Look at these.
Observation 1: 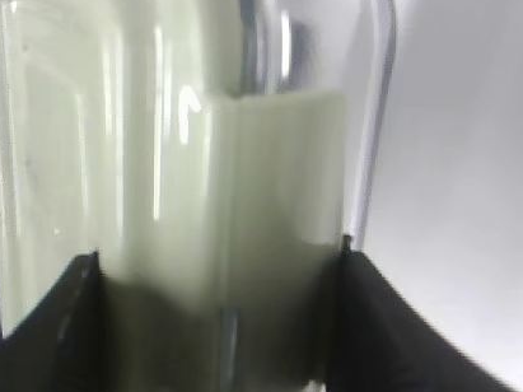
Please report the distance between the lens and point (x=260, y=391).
10.3 cm, roughly.
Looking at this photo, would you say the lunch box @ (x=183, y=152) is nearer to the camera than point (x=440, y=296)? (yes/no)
yes
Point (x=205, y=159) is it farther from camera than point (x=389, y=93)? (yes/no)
no
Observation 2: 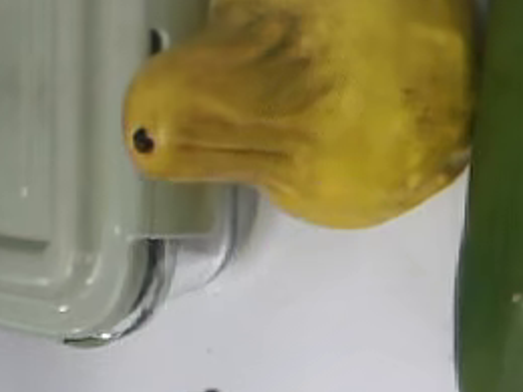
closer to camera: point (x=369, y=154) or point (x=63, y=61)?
point (x=369, y=154)
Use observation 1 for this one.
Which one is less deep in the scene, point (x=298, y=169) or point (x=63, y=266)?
I'd say point (x=298, y=169).
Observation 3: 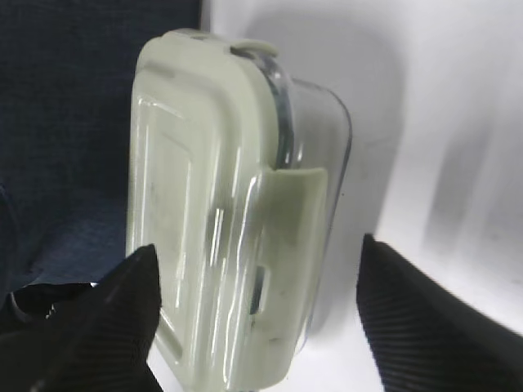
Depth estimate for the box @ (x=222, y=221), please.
13.0 cm.
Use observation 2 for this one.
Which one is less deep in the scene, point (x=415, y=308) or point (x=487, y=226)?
Point (x=487, y=226), I think.
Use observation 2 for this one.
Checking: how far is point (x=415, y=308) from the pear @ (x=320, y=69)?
8.4 cm
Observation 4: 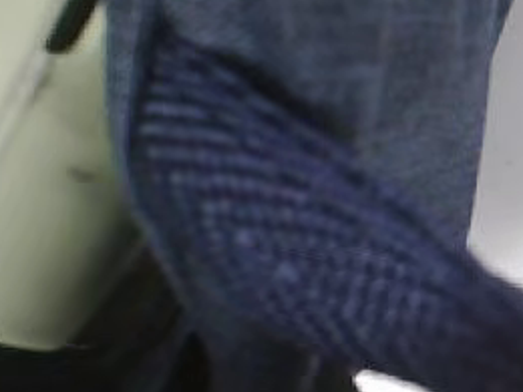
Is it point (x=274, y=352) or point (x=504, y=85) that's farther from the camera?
Point (x=504, y=85) is the more distant one.
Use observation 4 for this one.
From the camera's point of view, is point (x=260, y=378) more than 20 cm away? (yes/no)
no
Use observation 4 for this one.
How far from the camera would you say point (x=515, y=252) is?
22.7 cm.
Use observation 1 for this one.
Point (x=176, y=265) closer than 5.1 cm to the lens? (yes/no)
no
